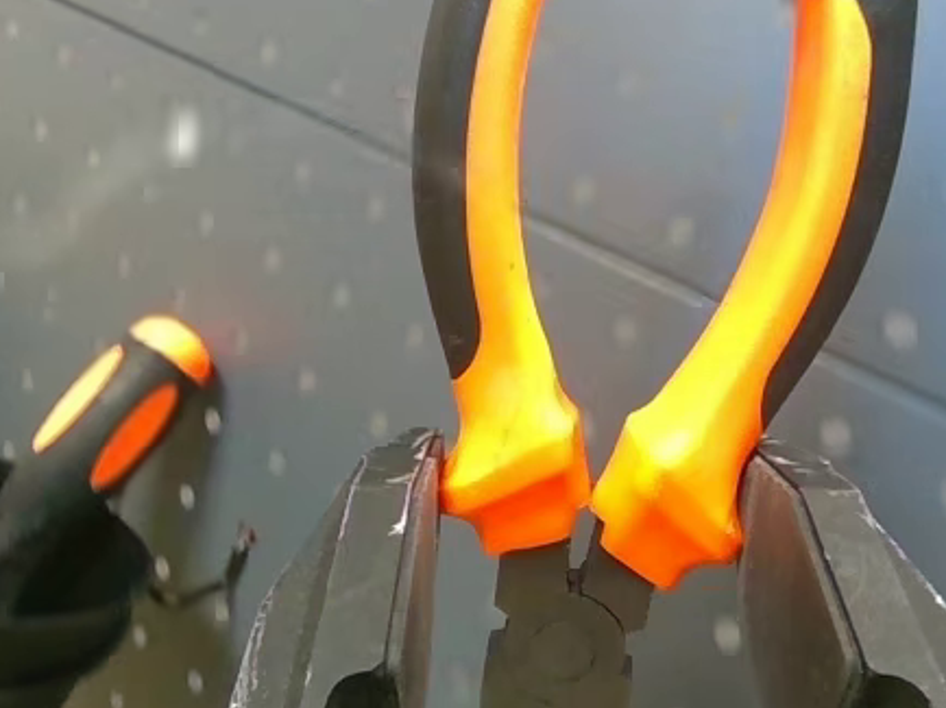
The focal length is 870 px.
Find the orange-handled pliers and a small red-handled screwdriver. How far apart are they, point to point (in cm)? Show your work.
Orange-handled pliers: pixel (515, 471), depth ≈ 12.6 cm
Small red-handled screwdriver: pixel (123, 401), depth ≈ 21.4 cm
Gap across the image ≈ 9.8 cm
Depth gap = 21.4 − 12.6 = 8.8 cm
Distance = √(gap across the image² + depth gap²) = √(9.8² + 8.8²) = 13.2 cm
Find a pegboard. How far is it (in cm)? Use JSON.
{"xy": [123, 105], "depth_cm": 25.1}
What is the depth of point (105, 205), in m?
0.26
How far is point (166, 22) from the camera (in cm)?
24.3
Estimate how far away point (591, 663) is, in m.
0.14
